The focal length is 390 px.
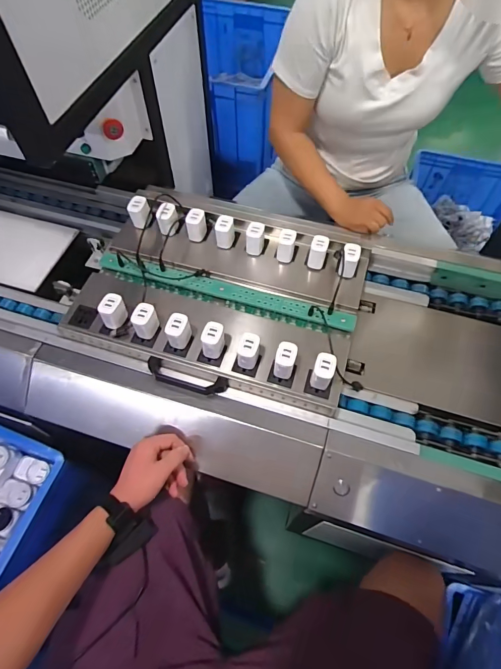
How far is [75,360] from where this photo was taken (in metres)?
0.669

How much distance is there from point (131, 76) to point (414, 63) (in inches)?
20.22

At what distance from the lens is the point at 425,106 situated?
2.445ft

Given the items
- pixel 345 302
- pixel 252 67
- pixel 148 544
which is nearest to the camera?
pixel 148 544

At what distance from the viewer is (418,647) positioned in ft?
1.791

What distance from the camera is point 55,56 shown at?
0.535 m

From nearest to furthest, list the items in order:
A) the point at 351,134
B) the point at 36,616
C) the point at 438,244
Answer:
the point at 36,616 < the point at 351,134 < the point at 438,244

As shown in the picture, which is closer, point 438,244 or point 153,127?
point 153,127

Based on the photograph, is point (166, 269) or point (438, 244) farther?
point (438, 244)

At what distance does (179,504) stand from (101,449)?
0.380m

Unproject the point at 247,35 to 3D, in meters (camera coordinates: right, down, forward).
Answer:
(-0.012, -1.089, 1.402)

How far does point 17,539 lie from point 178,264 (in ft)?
1.708

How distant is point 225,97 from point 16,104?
2.456 ft

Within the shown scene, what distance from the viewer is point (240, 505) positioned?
1.014m

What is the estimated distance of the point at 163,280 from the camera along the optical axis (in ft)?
2.345

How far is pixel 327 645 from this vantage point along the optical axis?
1.751 ft

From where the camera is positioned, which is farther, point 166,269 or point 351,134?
point 351,134

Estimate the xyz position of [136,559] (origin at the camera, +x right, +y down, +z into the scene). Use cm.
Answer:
(-16.4, 32.5, 55.6)

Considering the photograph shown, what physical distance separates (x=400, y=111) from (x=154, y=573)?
908mm

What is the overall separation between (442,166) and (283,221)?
1.054m

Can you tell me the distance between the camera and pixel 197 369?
627 mm

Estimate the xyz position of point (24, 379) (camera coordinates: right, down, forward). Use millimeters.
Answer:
(-392, 78, 669)

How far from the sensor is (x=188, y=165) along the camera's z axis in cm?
105.0
